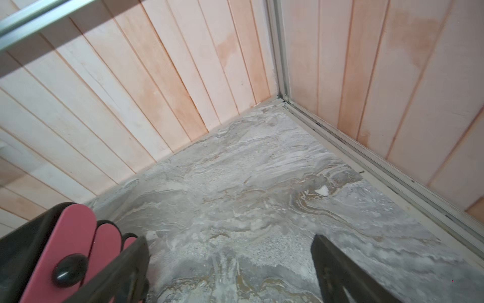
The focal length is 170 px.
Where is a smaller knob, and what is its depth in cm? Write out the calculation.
Pixel: (69, 270)
Edges: (62, 259), (78, 282)
Size in the image = √((78 − 62)² + (282 − 259)²) = 28 px
True size ≈ 3.1 cm
Distance from the camera = focal length × true size ÷ size in the image = 170 × 3.1 ÷ 28 = 18.8 cm
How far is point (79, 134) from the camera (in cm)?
47.1
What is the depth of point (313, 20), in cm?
35.1
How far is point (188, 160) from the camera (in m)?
0.513
